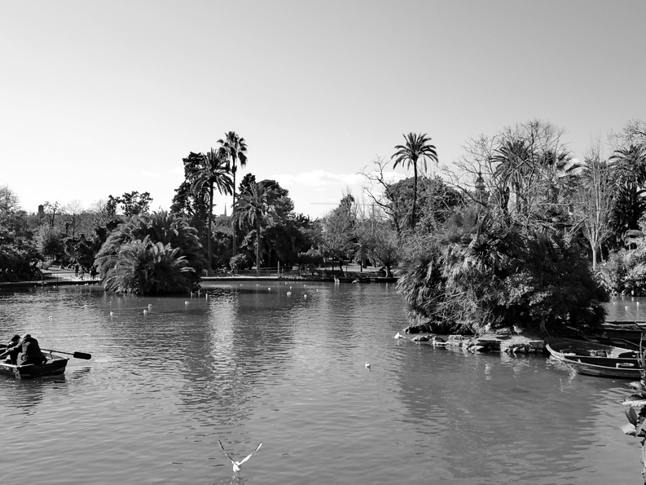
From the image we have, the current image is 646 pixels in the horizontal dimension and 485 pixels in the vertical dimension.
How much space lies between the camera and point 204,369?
23286 mm

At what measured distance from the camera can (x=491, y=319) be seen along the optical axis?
28.9 m

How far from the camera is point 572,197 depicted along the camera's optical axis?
59.2 m

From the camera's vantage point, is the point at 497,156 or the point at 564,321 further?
the point at 497,156

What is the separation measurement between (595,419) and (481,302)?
1202 centimetres

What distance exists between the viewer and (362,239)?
253 ft

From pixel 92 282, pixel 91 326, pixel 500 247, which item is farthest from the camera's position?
pixel 92 282

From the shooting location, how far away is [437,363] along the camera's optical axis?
24769 mm

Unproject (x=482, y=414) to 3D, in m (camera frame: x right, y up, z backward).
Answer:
(4.37, -4.70, -17.31)

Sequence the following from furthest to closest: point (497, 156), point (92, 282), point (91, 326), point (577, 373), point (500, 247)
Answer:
point (92, 282) → point (497, 156) → point (91, 326) → point (500, 247) → point (577, 373)

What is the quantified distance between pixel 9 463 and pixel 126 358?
12529mm

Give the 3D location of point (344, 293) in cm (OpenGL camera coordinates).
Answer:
(197, -460, -5706)

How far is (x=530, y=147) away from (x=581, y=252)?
17.1 meters

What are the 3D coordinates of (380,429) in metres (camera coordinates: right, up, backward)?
(1.42, -4.65, -15.80)

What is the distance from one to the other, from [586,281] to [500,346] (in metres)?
5.53

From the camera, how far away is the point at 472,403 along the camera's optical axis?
18.6 meters

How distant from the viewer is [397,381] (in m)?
21.5

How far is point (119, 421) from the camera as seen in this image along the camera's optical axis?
16252 millimetres

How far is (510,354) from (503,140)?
2178 centimetres

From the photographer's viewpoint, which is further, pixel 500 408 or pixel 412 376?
pixel 412 376

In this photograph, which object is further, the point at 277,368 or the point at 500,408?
the point at 277,368

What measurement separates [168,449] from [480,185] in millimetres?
29137

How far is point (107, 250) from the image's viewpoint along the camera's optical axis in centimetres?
6014
